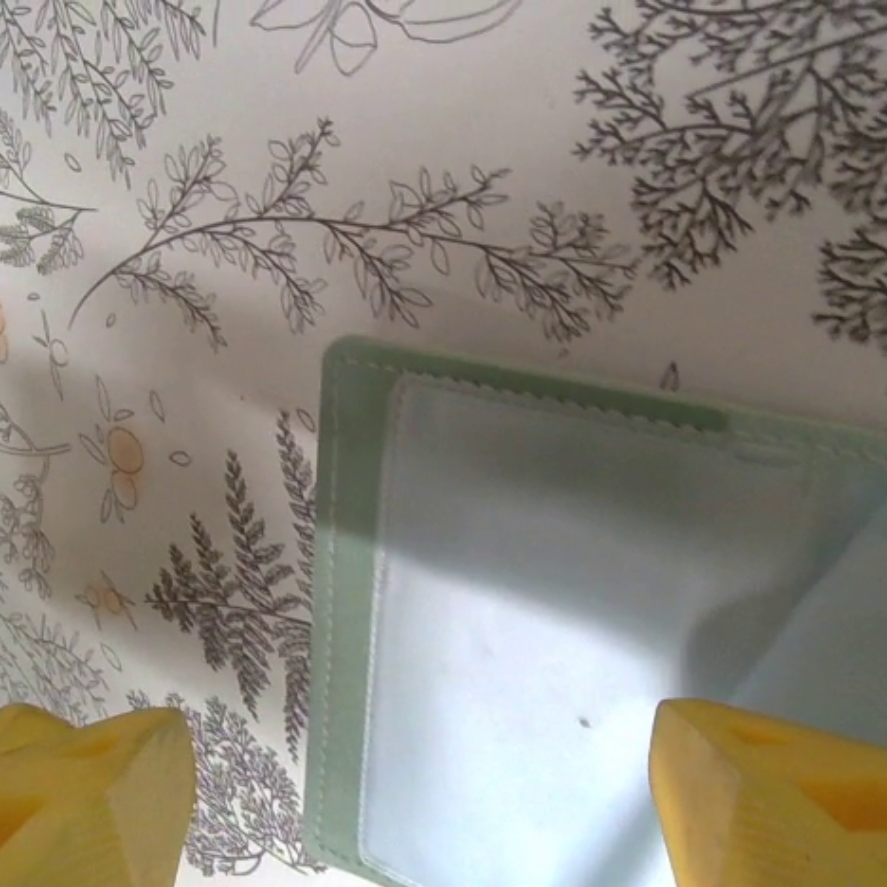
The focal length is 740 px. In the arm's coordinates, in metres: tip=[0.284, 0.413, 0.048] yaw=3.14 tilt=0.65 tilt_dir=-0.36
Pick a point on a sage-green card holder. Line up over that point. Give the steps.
Sage-green card holder: at (552, 554)
Spot straight below the gripper: (531, 642)
Gap right in the image: about 0.003 m
Gap up in the image: about 0.015 m
Image right, in the arm's axes = (cos(yaw), sin(yaw)) = (cos(3.14), sin(3.14)) = (-1.000, 0.002)
Image up, in the arm's axes = (-sin(yaw), cos(yaw)) = (-0.002, -1.000)
Move = gap right * image right + gap up * image up = 0.003 * (-1.000, 0.002) + 0.015 * (-0.002, -1.000) = (-0.003, -0.015) m
New position = tip + move = (0.284, 0.413) + (-0.003, -0.015) = (0.281, 0.398) m
Distance to move = sqrt((-0.003)^2 + (-0.015)^2) = 0.015 m
Already lined up (within 0.02 m)? 0.015 < 0.02, so yes
